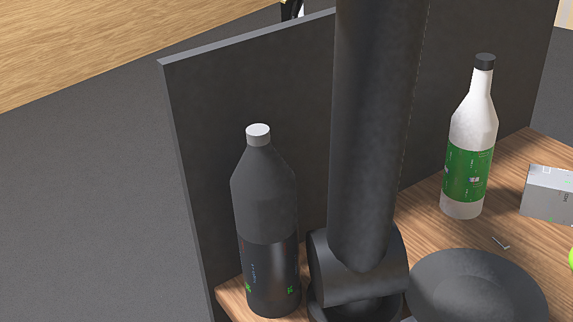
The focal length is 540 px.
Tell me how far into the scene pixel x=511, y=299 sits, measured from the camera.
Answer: Depth: 82 centimetres.
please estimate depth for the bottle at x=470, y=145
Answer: I'd estimate 89 centimetres.
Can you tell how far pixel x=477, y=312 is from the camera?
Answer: I'd estimate 80 centimetres.
